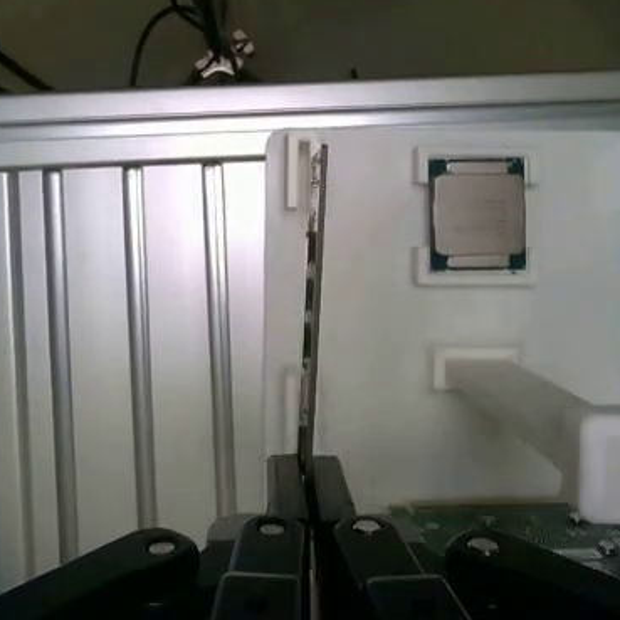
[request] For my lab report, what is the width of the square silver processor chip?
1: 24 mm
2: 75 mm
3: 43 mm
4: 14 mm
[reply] 3: 43 mm
